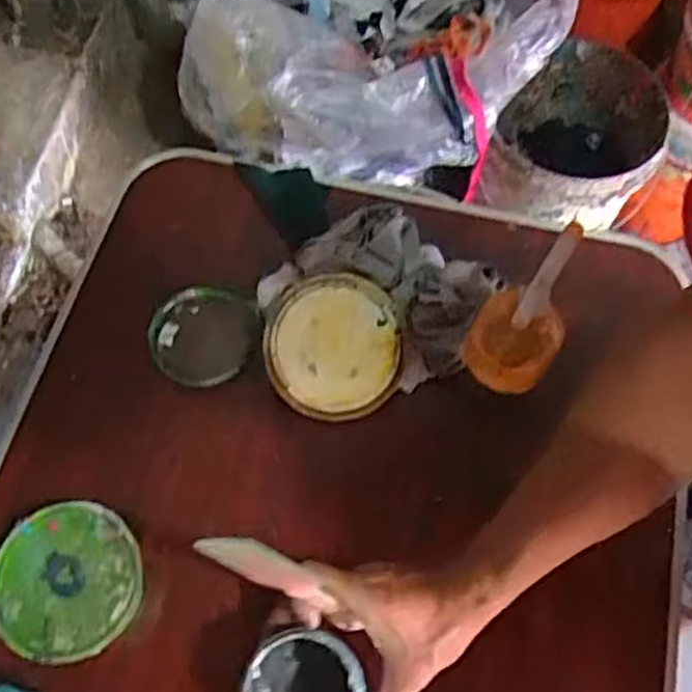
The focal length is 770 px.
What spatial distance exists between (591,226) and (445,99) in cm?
36.5

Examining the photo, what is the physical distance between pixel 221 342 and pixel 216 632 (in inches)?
9.94

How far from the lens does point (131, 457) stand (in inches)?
27.48

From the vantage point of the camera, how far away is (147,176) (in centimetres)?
81.1

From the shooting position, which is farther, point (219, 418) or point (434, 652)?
point (219, 418)

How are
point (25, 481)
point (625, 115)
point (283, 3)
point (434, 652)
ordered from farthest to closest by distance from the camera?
point (625, 115)
point (283, 3)
point (25, 481)
point (434, 652)

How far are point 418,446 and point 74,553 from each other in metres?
0.310

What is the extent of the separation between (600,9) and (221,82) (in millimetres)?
655

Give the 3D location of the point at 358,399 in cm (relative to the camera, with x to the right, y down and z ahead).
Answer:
(1.1, 4.9, 70.5)

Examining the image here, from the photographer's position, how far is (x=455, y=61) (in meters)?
1.189

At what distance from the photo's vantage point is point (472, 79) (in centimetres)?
118.3

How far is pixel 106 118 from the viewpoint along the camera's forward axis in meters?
1.643

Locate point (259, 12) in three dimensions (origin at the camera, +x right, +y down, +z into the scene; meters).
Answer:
(-0.142, -0.548, 1.250)

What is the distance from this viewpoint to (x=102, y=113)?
162.7 centimetres

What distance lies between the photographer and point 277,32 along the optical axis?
1.296 metres

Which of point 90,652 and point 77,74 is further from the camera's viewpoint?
point 77,74

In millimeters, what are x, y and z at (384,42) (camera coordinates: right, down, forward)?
(67, -538, 1352)

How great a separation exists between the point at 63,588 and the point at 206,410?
0.195m

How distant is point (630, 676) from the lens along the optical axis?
0.618m

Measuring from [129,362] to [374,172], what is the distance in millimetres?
725

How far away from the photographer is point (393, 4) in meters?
1.322

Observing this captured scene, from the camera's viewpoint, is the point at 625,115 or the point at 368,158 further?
the point at 625,115

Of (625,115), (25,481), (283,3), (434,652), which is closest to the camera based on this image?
(434,652)
